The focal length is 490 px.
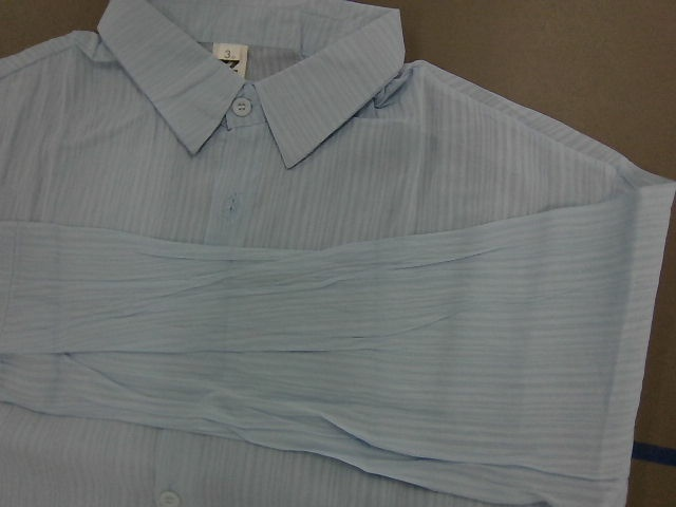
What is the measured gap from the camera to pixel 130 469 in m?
0.296

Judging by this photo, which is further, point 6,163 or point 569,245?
point 6,163

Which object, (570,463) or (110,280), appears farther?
(110,280)

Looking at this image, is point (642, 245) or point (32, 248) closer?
point (642, 245)

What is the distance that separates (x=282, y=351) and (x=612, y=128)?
253mm

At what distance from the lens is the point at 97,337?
315 millimetres

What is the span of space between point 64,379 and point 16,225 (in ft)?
0.365

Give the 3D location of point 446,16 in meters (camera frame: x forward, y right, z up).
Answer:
(0.331, 0.073, 0.160)

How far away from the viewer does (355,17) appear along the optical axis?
33.1 centimetres

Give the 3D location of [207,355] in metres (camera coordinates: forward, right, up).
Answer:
(0.307, -0.083, -0.065)

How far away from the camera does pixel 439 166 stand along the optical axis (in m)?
0.317

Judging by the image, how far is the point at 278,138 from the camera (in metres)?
0.325

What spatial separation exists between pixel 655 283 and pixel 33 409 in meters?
0.386

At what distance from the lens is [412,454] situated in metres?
0.286

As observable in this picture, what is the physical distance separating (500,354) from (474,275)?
0.164ft

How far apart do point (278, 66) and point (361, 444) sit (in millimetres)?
252

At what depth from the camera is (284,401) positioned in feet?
0.972

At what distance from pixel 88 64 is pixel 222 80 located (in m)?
0.100

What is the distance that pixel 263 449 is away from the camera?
0.289 m

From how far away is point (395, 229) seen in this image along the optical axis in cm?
31.2

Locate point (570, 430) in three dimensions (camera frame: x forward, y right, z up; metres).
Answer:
(0.280, 0.133, -0.103)
